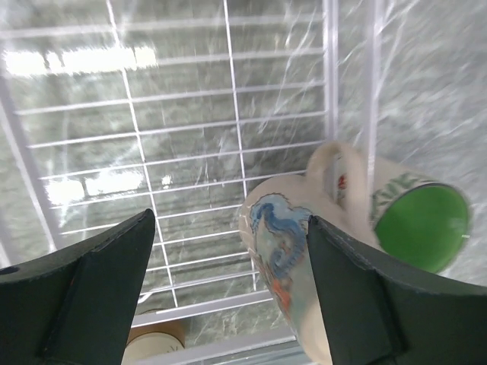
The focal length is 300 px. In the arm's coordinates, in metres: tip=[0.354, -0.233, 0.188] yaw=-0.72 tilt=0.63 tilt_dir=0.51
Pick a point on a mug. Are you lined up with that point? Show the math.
Mug: at (278, 208)
Where the gripper would land if it went straight down: (199, 155)
Gap right in the picture ≈ 0.051 m
Gap up in the picture ≈ -0.025 m
Picture right, in the arm's axes = (cos(yaw), sin(yaw)) = (cos(-0.72), sin(-0.72)) = (0.752, -0.659)
Picture up, in the arm's axes = (-sin(yaw), cos(yaw)) = (0.659, 0.752)
Move = gap right * picture right + gap up * picture up = 0.051 * (0.752, -0.659) + (-0.025) * (0.659, 0.752) = (0.022, -0.052) m
Target = tip + move = (0.354, -0.233) + (0.022, -0.052) = (0.376, -0.285) m
Distance to move = sqrt(0.022^2 + (-0.052)^2) = 0.056 m
Lined up (within 0.02 m)? 0.056 >= 0.02, so no
